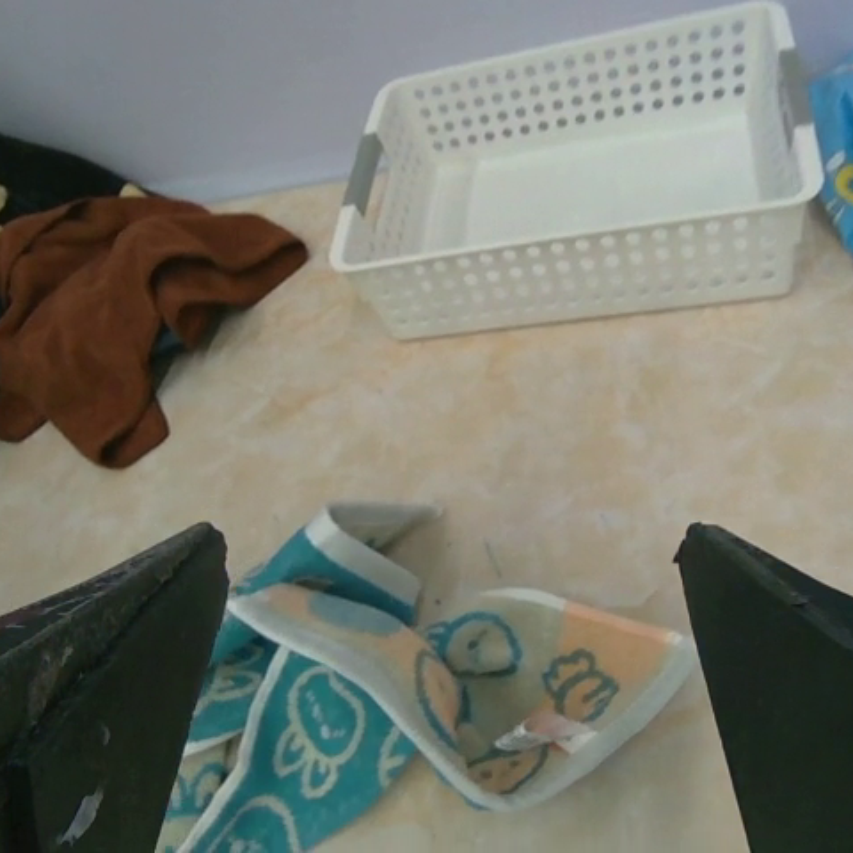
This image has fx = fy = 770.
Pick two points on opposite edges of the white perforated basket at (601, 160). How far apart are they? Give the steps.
Real size ~ 29.5 cm
Edge pixels: (335, 234), (814, 139)
Size in the image = sqrt((814 - 335)**2 + (234 - 139)**2) = 488 px
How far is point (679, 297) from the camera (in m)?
0.484
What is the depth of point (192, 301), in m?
0.570
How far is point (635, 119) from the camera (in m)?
0.592
